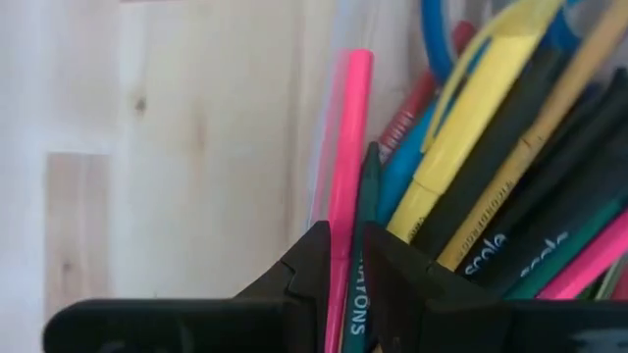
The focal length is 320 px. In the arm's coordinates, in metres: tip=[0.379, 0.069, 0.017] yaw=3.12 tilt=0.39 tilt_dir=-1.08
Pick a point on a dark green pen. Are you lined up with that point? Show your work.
Dark green pen: at (363, 265)
Where the gripper would land: (348, 230)
Offset right in the picture ≈ 0.006 m
Offset up in the picture ≈ -0.008 m
Picture right, in the arm's axes = (cos(yaw), sin(yaw)) = (cos(3.12), sin(3.12)) = (-1.000, 0.022)
Picture up, in the arm's axes = (-sin(yaw), cos(yaw)) = (-0.022, -1.000)
Move = offset right · picture right + offset up · picture up = 0.006 · (-1.000, 0.022) + (-0.008) · (-0.022, -1.000) = (-0.006, 0.008) m
Goal = tip + move = (0.379, 0.069) + (-0.006, 0.008) = (0.373, 0.077) m
Length of the move = √((-0.006)² + 0.008²) = 0.010 m
Lined up (within 0.02 m)? 0.010 < 0.02, so yes
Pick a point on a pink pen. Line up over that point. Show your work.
Pink pen: at (345, 147)
Where the gripper would land: (348, 230)
Offset right in the picture ≈ -0.002 m
Offset up in the picture ≈ 0.030 m
Picture right, in the arm's axes = (cos(yaw), sin(yaw)) = (cos(3.12), sin(3.12)) = (-1.000, 0.022)
Picture up, in the arm's axes = (-sin(yaw), cos(yaw)) = (-0.022, -1.000)
Move = offset right · picture right + offset up · picture up = -0.002 · (-1.000, 0.022) + 0.030 · (-0.022, -1.000) = (0.001, -0.030) m
Goal = tip + move = (0.379, 0.069) + (0.001, -0.030) = (0.380, 0.039) m
Length of the move = √(0.001² + (-0.030)²) = 0.030 m
Lined up already (within 0.02 m)? 0.030 ≥ 0.02, so no
